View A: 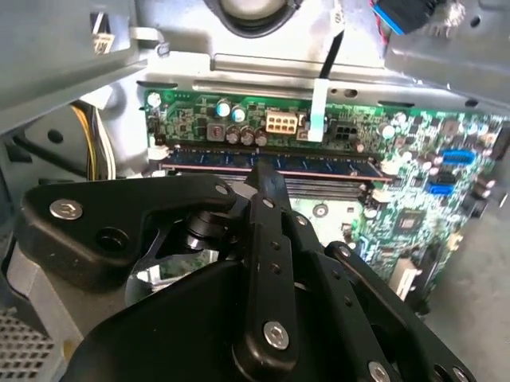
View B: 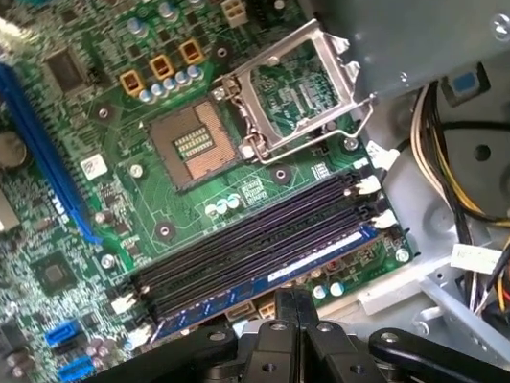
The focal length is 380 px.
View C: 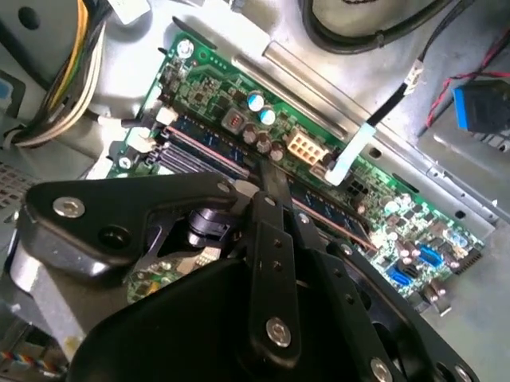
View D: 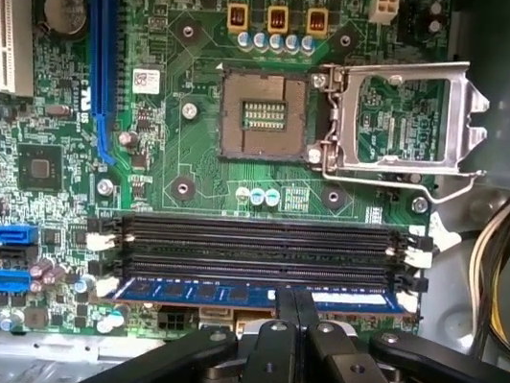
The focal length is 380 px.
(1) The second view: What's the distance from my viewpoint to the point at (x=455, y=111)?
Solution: Somewhere near 8.6 inches.
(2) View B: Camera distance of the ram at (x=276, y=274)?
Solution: Depth: 8.0 inches.
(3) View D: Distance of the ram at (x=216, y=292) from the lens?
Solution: Somewhere near 7.1 inches.
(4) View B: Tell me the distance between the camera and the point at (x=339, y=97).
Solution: The depth is 7.5 inches.
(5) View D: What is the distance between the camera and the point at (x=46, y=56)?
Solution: Maybe 7.3 inches.
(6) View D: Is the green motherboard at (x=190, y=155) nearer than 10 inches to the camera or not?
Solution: yes
